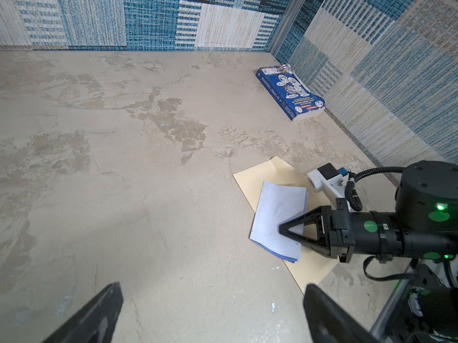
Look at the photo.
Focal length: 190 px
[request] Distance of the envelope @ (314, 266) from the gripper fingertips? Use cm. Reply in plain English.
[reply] The gap is 31.5 centimeters.
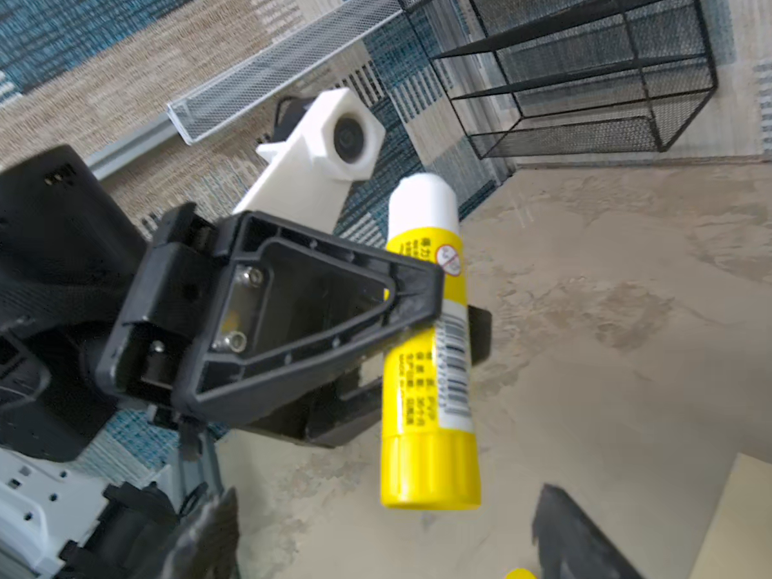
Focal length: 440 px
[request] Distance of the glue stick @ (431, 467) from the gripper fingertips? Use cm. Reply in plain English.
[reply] The gap is 1.5 centimeters.
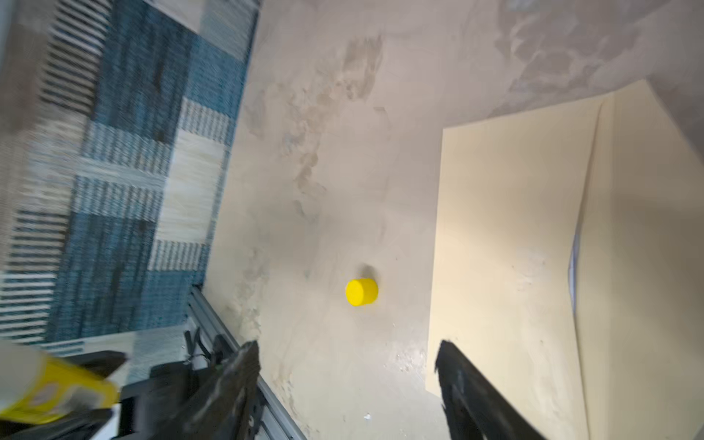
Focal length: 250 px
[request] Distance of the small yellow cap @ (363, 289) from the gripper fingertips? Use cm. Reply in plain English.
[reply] The gap is 15.4 centimeters.
